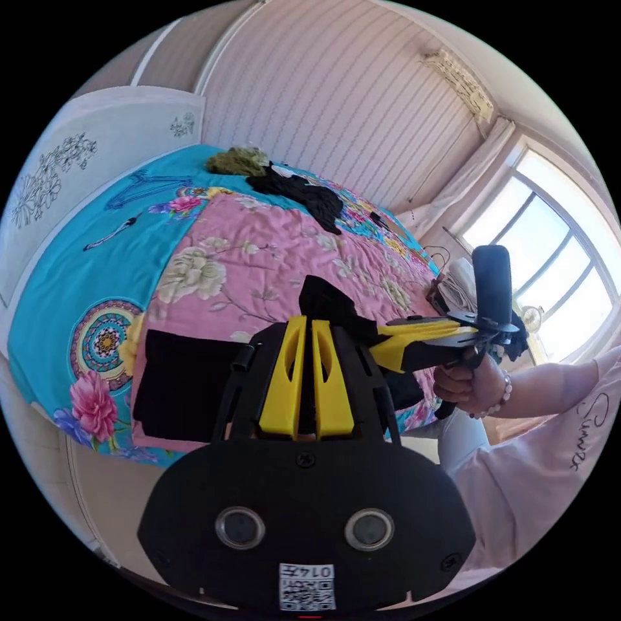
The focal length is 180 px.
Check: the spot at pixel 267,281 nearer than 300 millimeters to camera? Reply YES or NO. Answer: NO
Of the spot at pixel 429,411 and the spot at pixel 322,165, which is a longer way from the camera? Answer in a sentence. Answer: The spot at pixel 322,165 is further away.
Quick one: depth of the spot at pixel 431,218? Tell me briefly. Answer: 1992 millimeters, roughly.
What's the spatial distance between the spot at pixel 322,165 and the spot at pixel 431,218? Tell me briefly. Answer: About 1619 millimeters apart.
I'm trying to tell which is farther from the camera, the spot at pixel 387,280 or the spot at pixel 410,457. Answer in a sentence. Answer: The spot at pixel 387,280 is deeper.
